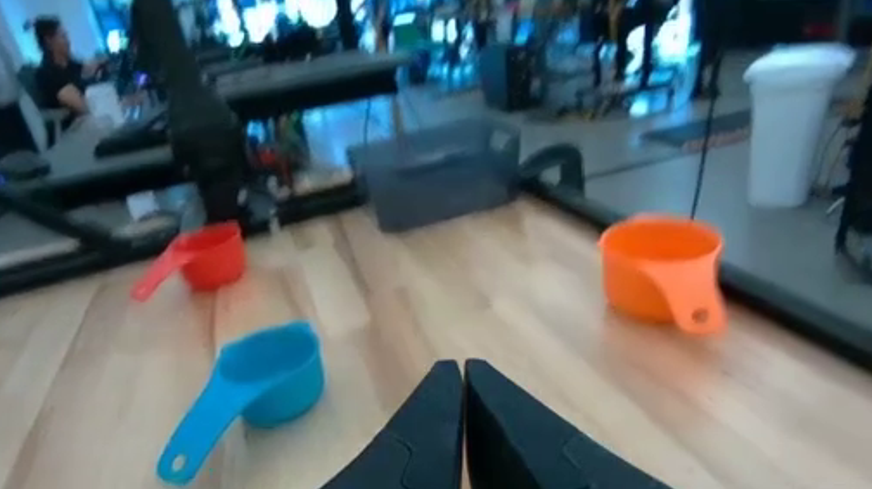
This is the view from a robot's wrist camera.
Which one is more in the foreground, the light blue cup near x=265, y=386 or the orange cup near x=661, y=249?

the light blue cup

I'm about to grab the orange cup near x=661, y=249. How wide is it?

around 0.078 m

